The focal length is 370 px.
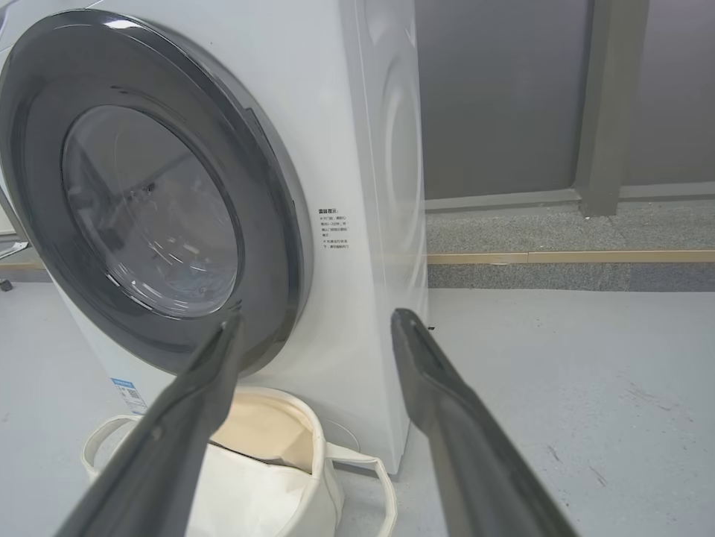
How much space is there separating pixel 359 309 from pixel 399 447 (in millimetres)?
283

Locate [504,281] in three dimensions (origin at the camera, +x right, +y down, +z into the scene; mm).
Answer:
(403, 36, 1068)

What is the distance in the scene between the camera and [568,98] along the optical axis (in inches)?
43.97

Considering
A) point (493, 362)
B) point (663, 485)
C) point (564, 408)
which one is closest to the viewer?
point (663, 485)

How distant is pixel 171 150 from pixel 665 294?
118.1 centimetres

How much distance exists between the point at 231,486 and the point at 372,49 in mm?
629

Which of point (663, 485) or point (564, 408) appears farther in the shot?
point (564, 408)

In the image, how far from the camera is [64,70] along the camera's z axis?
14.81 inches

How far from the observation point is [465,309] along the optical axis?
1.017 meters

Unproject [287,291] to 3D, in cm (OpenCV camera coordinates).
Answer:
(-8.1, 2.7, 41.3)

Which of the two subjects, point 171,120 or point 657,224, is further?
point 657,224

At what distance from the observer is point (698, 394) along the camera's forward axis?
2.386 ft

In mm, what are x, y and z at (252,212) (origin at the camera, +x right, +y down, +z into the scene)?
(-114, -61, 390)

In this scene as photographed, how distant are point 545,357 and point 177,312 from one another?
766 millimetres

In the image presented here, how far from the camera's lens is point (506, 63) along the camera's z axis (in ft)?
3.581

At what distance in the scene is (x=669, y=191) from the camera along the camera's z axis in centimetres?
118.6

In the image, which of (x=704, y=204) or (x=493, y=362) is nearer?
(x=493, y=362)

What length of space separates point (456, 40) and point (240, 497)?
4.019 ft

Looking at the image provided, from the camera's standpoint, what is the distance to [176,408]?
0.069 m

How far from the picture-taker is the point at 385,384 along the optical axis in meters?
0.502

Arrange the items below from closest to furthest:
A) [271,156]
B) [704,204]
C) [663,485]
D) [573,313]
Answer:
[271,156], [663,485], [573,313], [704,204]

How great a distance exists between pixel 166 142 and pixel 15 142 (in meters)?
0.243

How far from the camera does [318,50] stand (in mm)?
326
